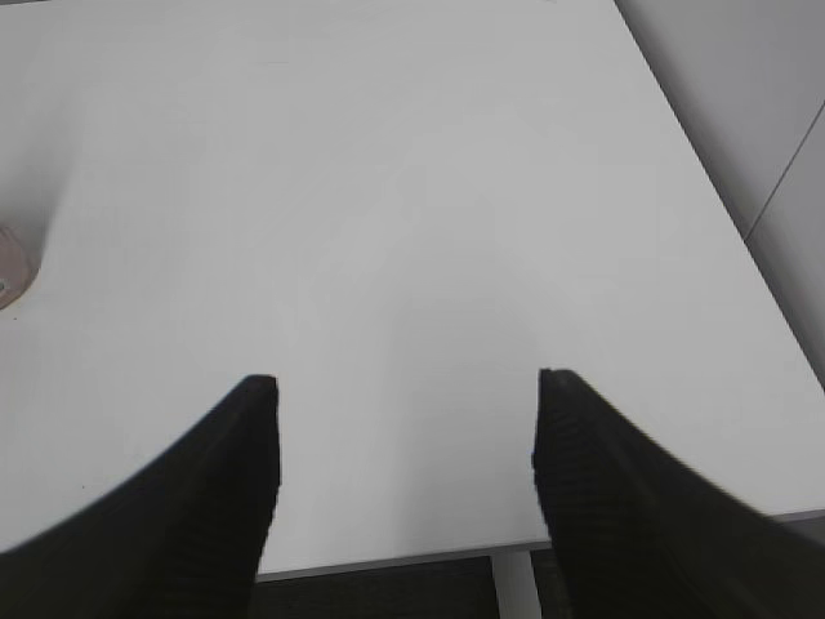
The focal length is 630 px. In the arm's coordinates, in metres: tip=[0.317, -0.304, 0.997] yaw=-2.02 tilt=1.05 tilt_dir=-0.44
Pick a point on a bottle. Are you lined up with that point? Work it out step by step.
Bottle: pixel (10, 271)
Where the gripper would land if lowered straight down: (404, 614)
Gap right in the picture: about -0.245 m
Gap up in the picture: about 0.194 m
Picture right, in the arm's axes = (cos(yaw), sin(yaw)) = (cos(-2.02), sin(-2.02)) = (-0.434, -0.901)
Picture up, in the arm's axes = (-sin(yaw), cos(yaw)) = (0.901, -0.434)
Move = gap right * picture right + gap up * picture up = -0.245 * (-0.434, -0.901) + 0.194 * (0.901, -0.434) = (0.281, 0.137) m
New position = tip + move = (0.317, -0.304) + (0.281, 0.137) = (0.598, -0.167) m
Distance to move = sqrt(0.281^2 + 0.137^2) = 0.313 m
Lined up (within 0.02 m)? 0.313 >= 0.02, so no
